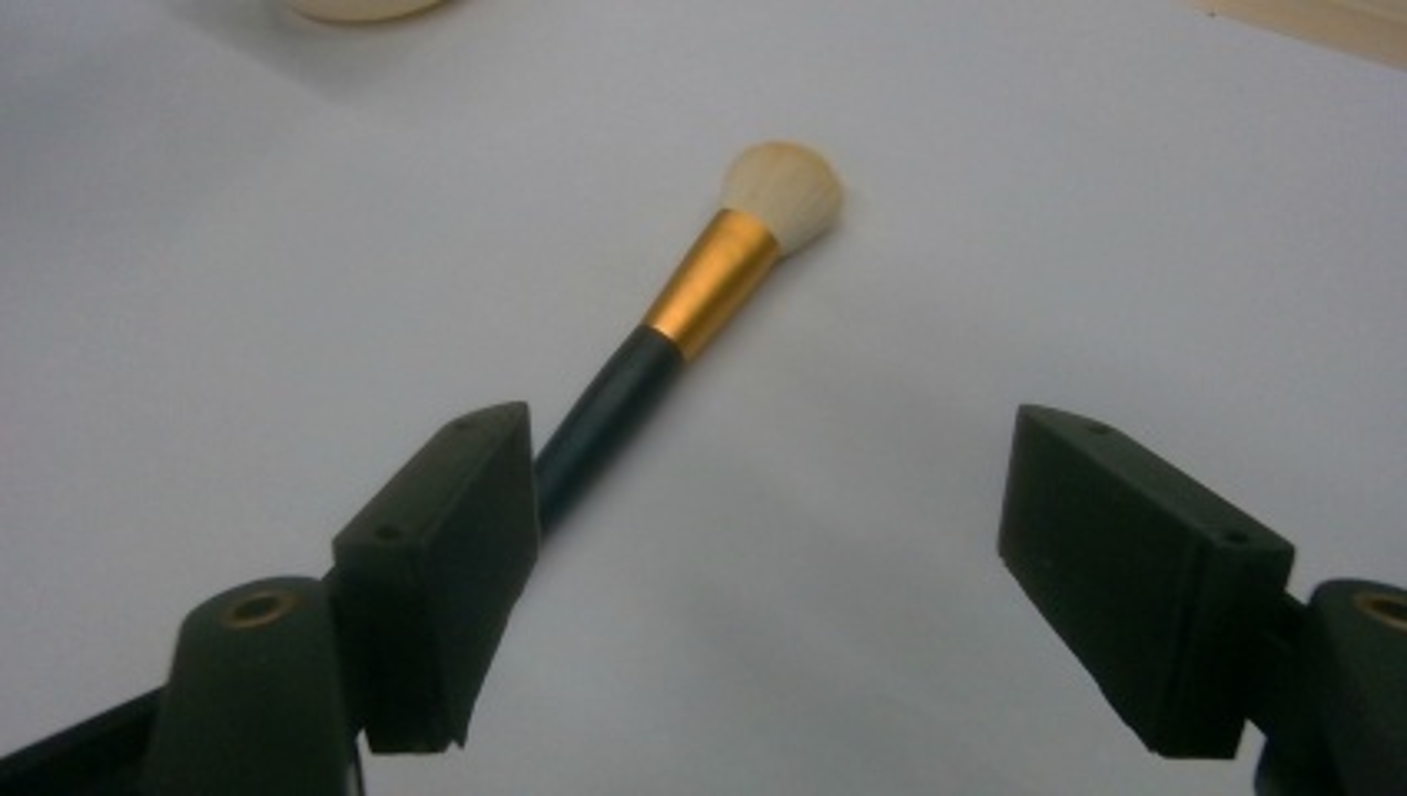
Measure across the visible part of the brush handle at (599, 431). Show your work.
Real span ≈ 1.6 cm
Edges: (570, 409), (618, 445)
Span in the image = √((618 - 570)² + (445 - 409)²) = 60 px
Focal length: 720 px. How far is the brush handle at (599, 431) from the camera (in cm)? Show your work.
Depth = focal length · real span / span in the image = 720 · 1.6 / 60 = 19.2 cm
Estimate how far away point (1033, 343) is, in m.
0.206
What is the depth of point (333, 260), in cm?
22.5
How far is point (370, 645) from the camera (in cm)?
6.7
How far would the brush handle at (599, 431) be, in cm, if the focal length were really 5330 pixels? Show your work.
Depth = focal length · real span / span in the image = 5330 · 1.6 / 60 = 142.1 cm
